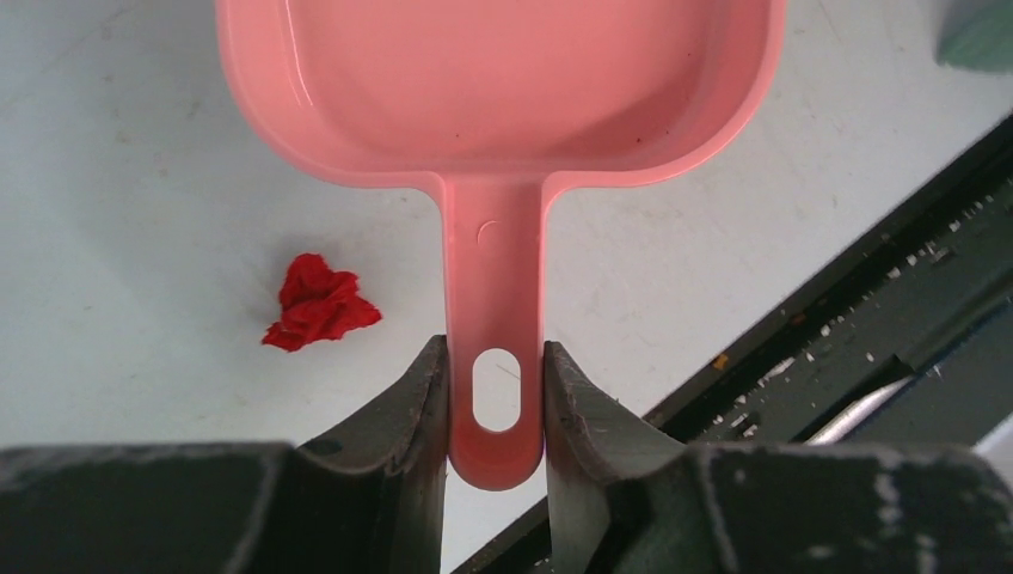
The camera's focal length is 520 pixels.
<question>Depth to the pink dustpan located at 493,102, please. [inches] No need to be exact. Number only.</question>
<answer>5</answer>
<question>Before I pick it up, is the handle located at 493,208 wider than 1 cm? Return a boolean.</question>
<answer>true</answer>
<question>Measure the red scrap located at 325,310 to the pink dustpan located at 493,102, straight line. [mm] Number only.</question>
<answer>138</answer>
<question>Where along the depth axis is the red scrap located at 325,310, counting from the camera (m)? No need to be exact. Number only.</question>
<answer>0.23</answer>
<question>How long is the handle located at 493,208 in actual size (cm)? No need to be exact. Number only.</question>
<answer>8</answer>
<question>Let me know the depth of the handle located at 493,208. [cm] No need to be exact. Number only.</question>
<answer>12</answer>
